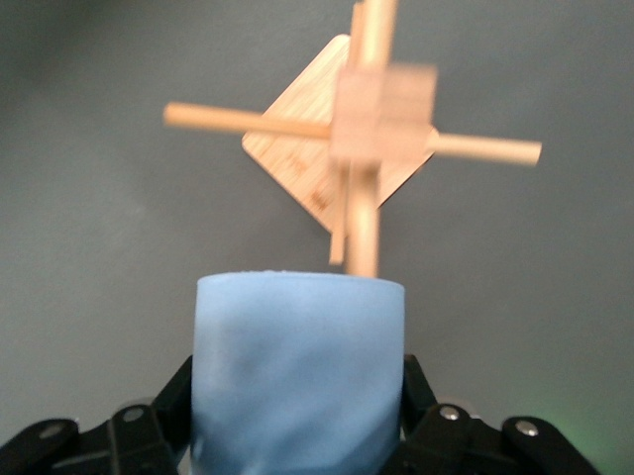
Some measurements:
* **the rack at [367, 128] depth (from camera):** 9.6 cm.
* **the surface at [204, 372]/the surface at [617, 157] closer to camera:** The surface at [204, 372].
* **estimated depth of the cup at [297, 370]:** 11.0 cm.
* **measured depth of the surface at [242, 250]:** 45.7 cm.
* **distant one of the surface at [342, 25], the surface at [351, 278]:** The surface at [342, 25].
* **camera-to-surface at [378, 111] distance:** 9.6 cm.
